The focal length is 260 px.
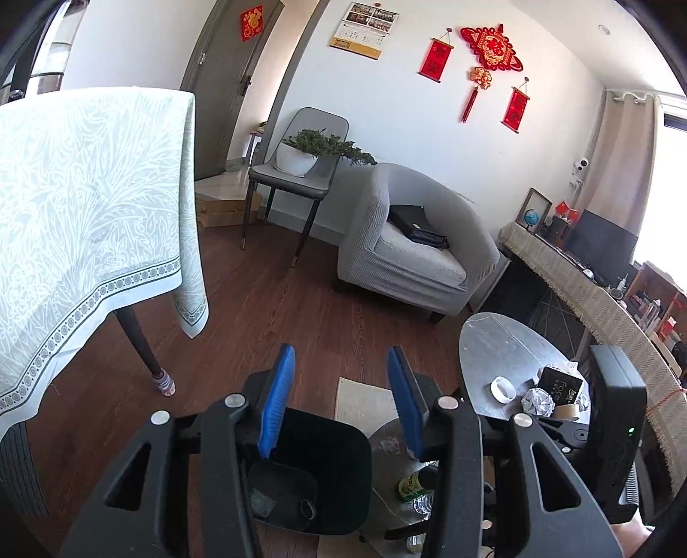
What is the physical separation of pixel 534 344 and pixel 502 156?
4.938 ft

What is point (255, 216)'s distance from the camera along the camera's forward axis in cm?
163.7

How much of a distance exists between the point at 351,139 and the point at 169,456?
168.9 cm

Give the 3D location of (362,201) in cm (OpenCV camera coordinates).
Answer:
(9.4, -37.3, 114.0)

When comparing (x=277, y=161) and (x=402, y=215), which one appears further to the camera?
(x=402, y=215)

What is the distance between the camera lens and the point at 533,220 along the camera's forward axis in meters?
1.45

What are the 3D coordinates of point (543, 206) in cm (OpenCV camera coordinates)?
(150.6, -58.1, 146.9)

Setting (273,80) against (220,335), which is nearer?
(220,335)

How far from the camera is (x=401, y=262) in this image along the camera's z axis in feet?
3.74

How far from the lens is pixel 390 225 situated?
1332mm

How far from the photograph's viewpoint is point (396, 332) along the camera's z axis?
122.9cm

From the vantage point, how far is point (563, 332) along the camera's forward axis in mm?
1261

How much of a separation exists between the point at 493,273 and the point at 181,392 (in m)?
1.84

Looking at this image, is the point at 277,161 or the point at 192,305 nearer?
the point at 192,305

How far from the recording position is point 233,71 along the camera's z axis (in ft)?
5.33

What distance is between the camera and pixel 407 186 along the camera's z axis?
1.45m

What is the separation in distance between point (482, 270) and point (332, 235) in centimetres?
100.3

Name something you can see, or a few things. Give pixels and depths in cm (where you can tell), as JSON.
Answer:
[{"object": "grey armchair", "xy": [411, 249], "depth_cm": 115.3}, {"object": "plant", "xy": [301, 171], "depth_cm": 128.8}, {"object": "ball", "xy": [537, 401], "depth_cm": 24.5}, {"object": "black box", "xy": [557, 384], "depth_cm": 26.5}, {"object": "cloth-covered dining table", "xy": [86, 214]}]
